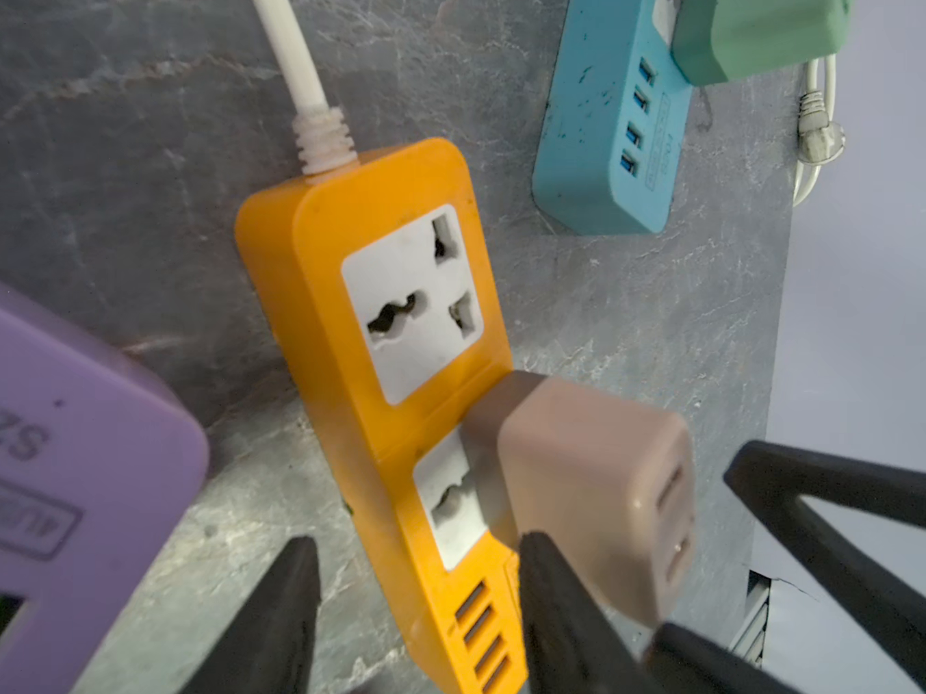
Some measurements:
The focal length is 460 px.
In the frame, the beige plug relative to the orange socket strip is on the right.
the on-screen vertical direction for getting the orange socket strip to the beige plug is down
